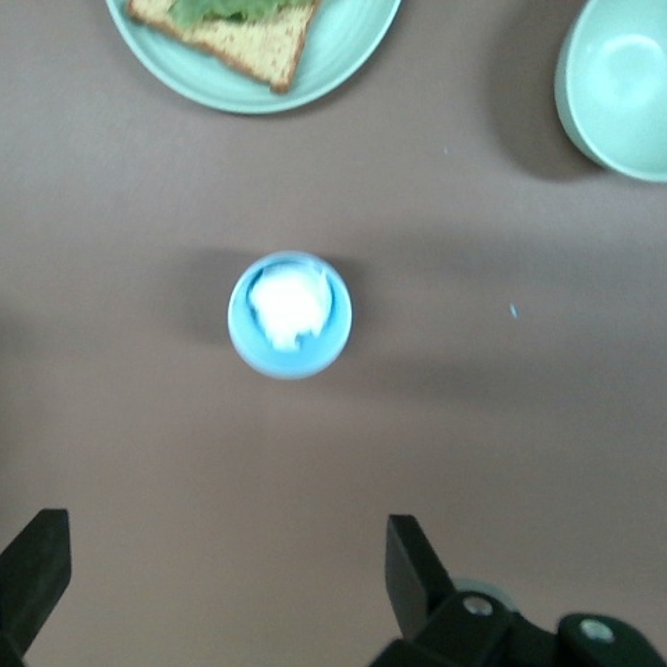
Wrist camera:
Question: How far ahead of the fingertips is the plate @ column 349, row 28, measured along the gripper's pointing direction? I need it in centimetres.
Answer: Approx. 22.0 centimetres.

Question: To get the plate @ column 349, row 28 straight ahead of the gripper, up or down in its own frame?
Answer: To aim directly at the plate @ column 349, row 28, the end effector must shift, in its own frame, up.

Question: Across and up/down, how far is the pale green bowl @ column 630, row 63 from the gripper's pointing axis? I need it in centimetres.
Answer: The gripper should go 25.7 centimetres right and 23.0 centimetres up.

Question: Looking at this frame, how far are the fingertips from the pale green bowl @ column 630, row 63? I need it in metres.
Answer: approx 0.407 metres

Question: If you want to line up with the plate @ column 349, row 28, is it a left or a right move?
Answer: Right, as far as I can tell.

